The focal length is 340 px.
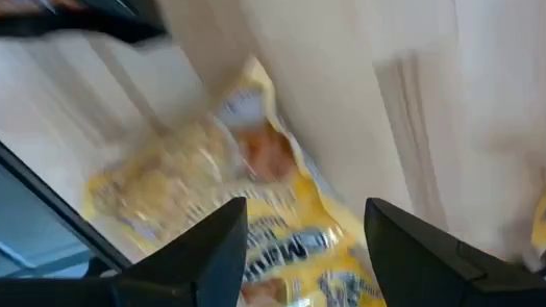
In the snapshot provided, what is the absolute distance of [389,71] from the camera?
18.1 cm

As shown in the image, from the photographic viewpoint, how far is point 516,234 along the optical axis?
10.23 inches

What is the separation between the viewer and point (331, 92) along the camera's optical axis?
0.187 meters

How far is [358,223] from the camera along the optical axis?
0.629ft

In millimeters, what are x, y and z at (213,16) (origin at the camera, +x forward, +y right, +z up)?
(162, -29, 67)

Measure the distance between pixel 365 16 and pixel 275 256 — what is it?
5.50 inches

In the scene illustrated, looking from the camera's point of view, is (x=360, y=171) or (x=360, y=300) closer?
(x=360, y=171)

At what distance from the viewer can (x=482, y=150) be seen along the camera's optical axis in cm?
21.2

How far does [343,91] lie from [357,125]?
25mm

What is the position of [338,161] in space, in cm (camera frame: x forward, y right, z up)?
(21.7, 4.2, -0.5)

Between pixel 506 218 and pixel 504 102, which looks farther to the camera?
pixel 506 218

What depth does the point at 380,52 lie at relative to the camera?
6.86 inches

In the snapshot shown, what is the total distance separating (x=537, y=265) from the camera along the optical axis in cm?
24.9

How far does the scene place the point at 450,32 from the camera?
168 millimetres

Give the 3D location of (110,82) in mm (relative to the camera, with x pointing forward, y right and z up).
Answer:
(182, -88, 38)

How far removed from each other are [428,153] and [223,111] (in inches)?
5.32

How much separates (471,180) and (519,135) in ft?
0.132

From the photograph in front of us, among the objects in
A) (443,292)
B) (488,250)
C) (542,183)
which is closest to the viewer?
(443,292)

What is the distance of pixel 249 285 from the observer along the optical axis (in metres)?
0.216

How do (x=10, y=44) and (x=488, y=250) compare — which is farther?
(x=488, y=250)

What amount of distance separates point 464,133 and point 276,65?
0.405ft

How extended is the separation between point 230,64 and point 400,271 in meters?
0.134

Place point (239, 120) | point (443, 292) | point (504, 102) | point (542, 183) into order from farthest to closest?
point (542, 183) > point (504, 102) > point (239, 120) > point (443, 292)
